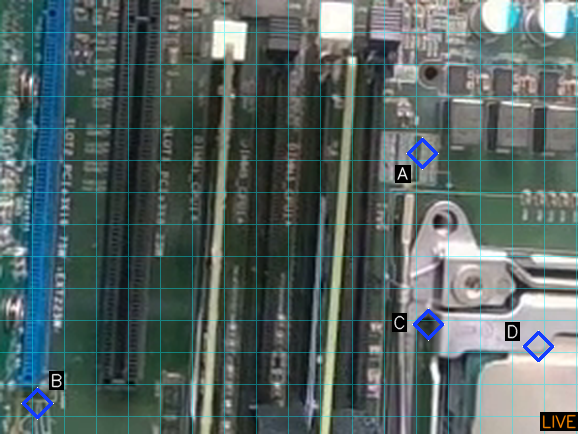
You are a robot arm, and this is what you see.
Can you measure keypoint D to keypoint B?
4 in
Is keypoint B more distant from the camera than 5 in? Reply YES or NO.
YES
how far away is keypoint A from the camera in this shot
7 in
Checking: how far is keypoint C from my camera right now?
7 in
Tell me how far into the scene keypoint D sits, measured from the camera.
7 in
